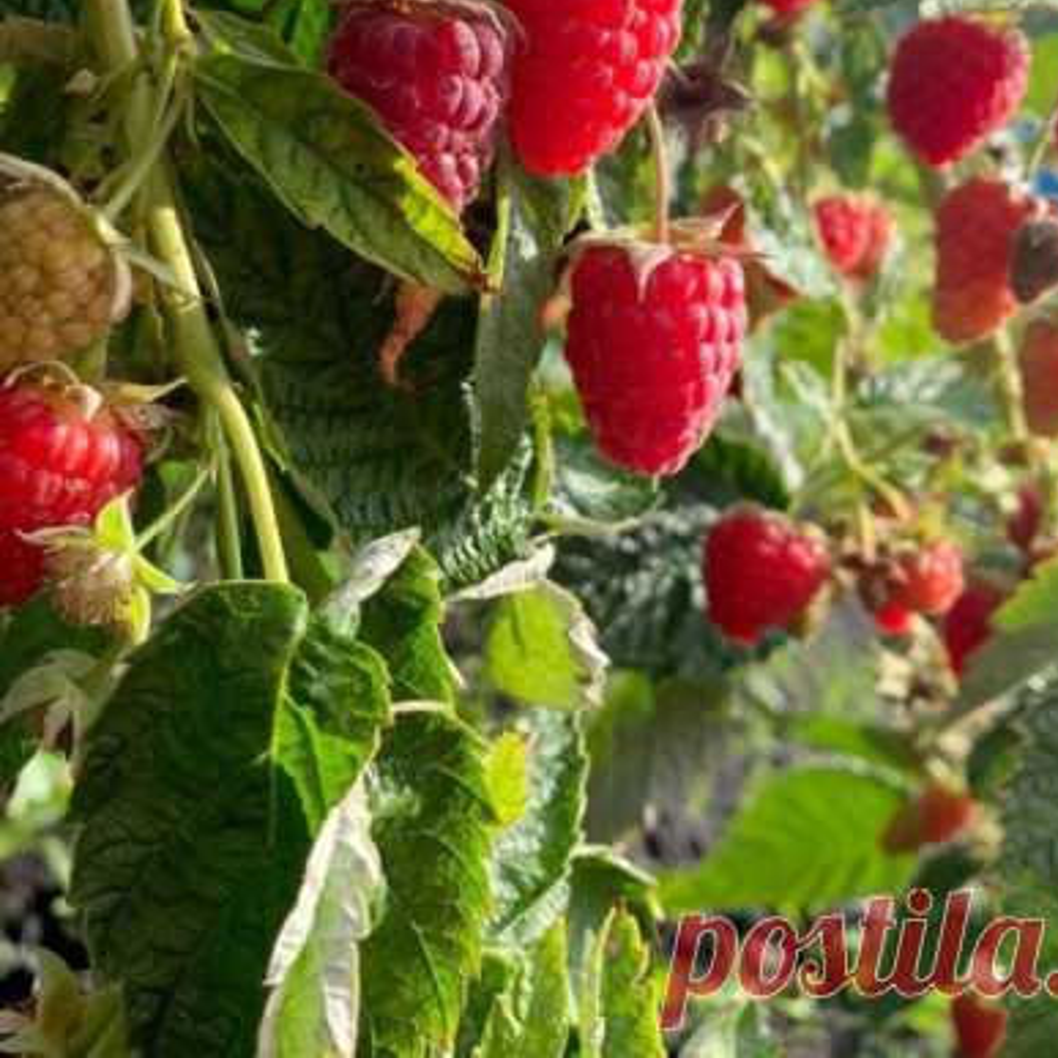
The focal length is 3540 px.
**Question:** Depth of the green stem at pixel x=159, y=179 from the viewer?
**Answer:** 354 millimetres

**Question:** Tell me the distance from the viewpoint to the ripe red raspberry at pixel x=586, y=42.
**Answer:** 362 millimetres

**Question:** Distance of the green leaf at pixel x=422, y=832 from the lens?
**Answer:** 338 millimetres

